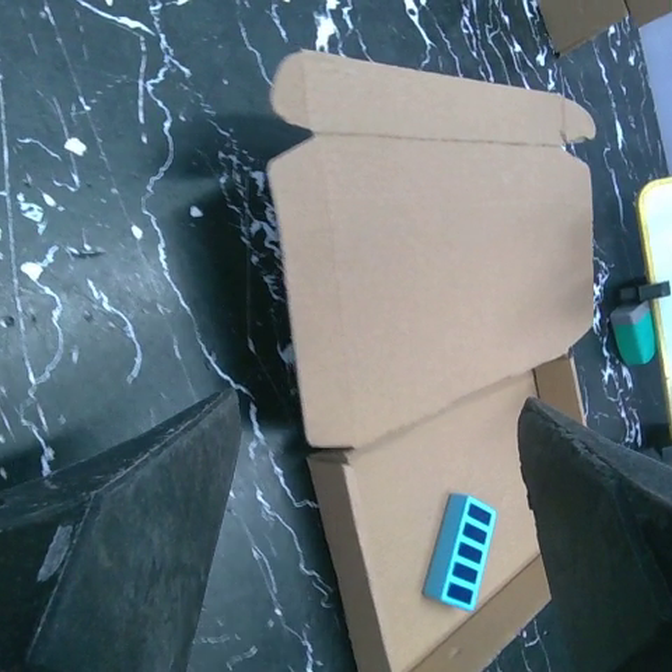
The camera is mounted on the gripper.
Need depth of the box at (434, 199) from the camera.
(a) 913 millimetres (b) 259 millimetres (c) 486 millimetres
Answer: (b)
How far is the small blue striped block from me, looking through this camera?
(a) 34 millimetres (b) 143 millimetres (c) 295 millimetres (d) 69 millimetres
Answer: (c)
